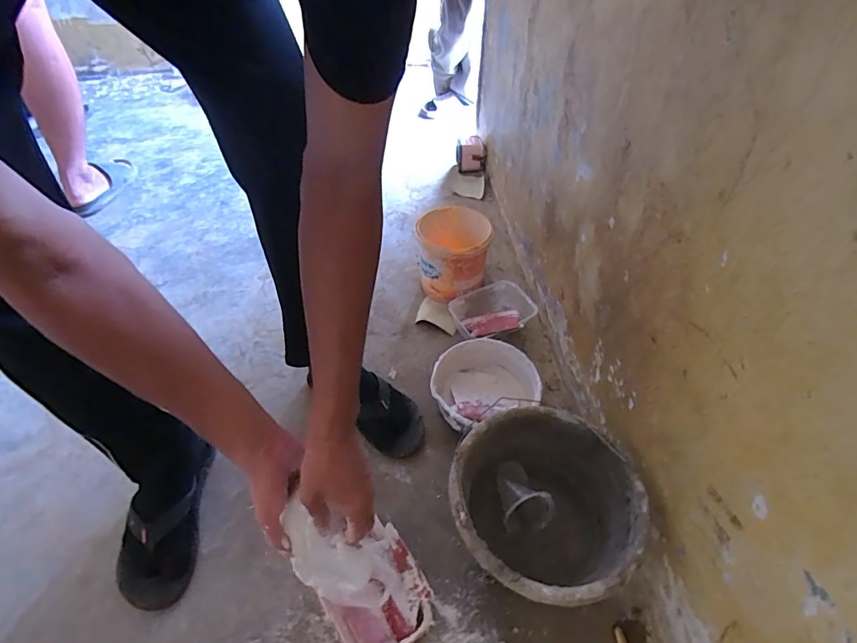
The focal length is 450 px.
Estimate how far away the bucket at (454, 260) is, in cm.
102.3
